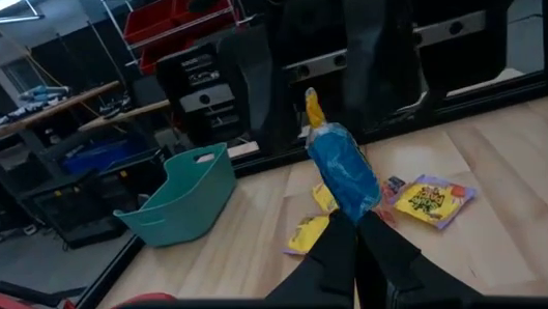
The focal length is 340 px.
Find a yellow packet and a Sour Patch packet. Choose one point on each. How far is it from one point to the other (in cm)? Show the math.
Yellow packet: at (312, 226), depth ≈ 43.2 cm
Sour Patch packet: at (432, 198), depth ≈ 40.4 cm
Offset across the image ≈ 15.0 cm
Depth offset = 43.2 - 40.4 = 2.8 cm
Straight-line distance = √(offset across the image² + depth offset²) = √(15.0² + 2.8²) = 15.3 cm
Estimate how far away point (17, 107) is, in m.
3.109
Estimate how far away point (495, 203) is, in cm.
37.6
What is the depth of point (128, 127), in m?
3.131
